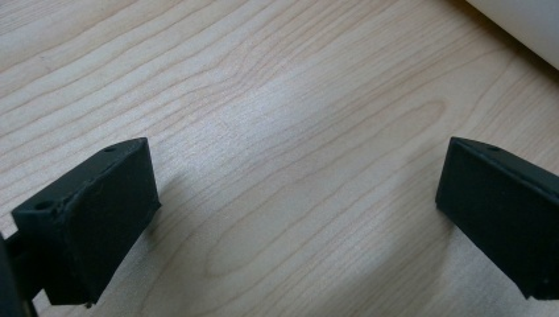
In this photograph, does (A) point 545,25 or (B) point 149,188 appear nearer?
(B) point 149,188

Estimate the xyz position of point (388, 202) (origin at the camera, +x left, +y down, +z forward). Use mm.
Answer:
(-37, 15, 98)

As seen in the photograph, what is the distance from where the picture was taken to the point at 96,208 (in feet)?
0.201

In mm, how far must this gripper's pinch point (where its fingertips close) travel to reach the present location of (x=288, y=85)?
26

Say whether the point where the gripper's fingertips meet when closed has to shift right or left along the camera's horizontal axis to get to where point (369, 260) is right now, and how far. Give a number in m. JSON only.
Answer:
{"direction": "right", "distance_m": 0.024}

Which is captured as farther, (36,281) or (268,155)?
(268,155)

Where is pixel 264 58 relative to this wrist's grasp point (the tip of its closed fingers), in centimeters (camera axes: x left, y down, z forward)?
(1.1, -3.7, 1.1)

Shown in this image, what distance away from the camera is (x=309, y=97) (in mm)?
113

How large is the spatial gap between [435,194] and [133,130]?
0.111 m

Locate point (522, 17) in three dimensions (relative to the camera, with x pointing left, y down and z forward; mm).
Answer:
(-93, -54, 109)

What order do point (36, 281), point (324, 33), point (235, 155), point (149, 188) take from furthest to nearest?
point (324, 33) > point (235, 155) > point (149, 188) > point (36, 281)

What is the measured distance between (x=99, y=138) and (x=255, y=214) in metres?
0.064

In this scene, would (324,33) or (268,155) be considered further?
(324,33)

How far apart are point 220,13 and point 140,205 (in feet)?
0.300

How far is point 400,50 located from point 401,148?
0.046 m

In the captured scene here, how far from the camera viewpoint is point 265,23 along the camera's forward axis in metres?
0.125

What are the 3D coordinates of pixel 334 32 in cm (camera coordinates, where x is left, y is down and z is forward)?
(-2.4, -5.5, 12.5)

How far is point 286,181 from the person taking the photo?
0.100 m

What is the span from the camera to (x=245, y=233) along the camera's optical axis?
9.4cm

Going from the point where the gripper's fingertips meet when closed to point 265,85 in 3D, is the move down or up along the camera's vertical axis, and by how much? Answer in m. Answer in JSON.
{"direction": "up", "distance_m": 0.025}

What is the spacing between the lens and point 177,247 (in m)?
0.092

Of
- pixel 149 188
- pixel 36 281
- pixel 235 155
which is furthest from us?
pixel 235 155

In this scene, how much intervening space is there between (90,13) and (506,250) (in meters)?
0.169

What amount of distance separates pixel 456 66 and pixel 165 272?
0.137m

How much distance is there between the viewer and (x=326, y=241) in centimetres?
9.3

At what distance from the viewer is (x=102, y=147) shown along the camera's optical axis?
0.103m

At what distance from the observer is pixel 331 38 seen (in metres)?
0.123
